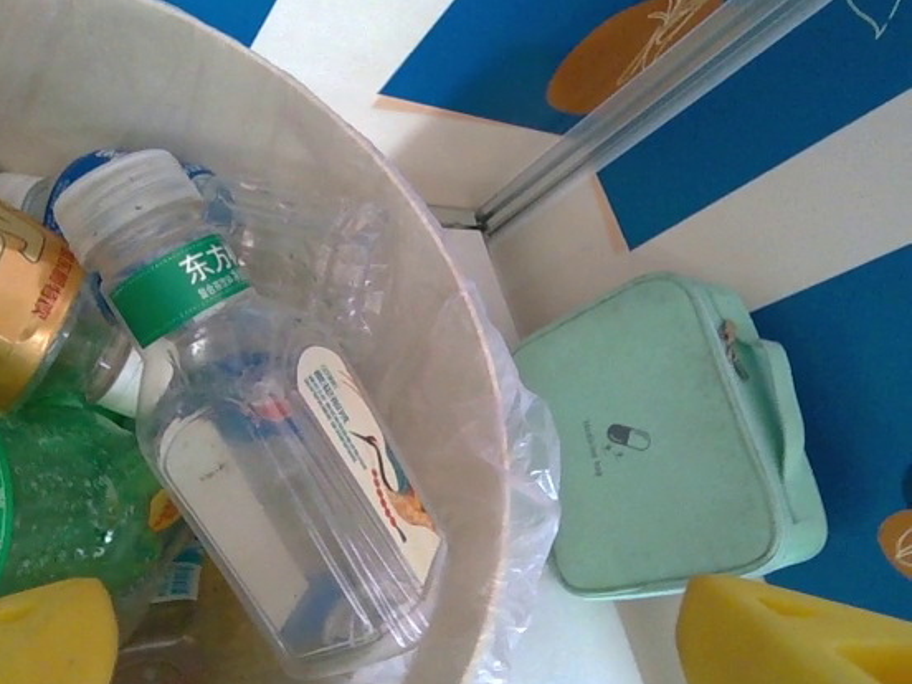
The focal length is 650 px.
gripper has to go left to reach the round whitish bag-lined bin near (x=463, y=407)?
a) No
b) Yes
a
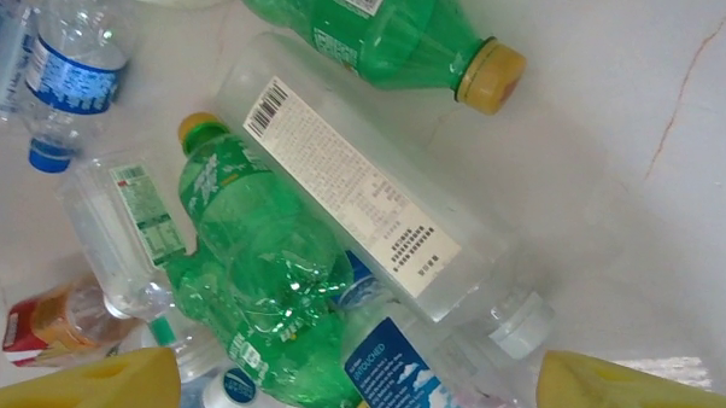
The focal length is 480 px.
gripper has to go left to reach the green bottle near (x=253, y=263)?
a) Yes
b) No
a
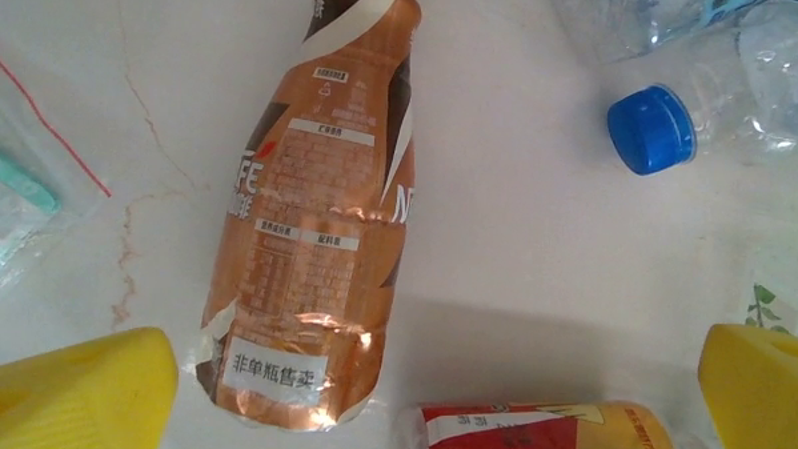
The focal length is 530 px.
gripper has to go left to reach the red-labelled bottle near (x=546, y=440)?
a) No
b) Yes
a
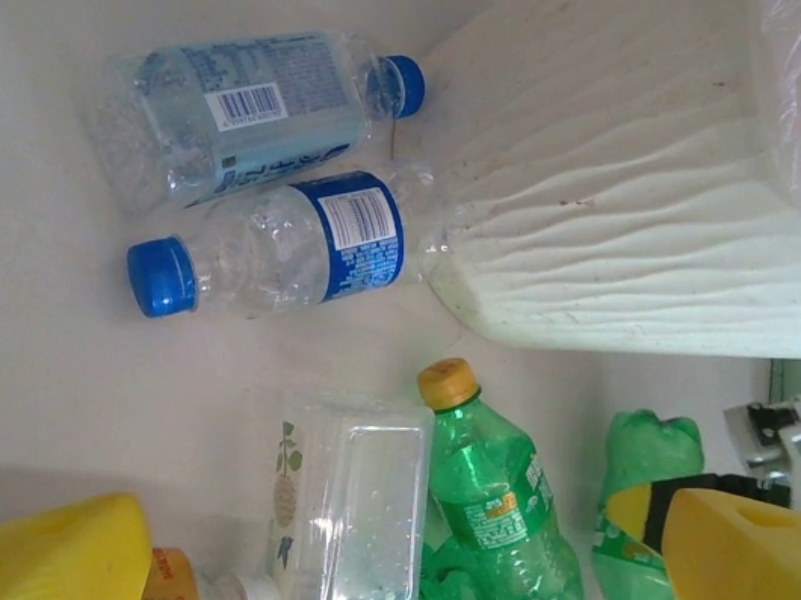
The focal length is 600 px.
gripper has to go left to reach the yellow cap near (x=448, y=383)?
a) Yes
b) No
b
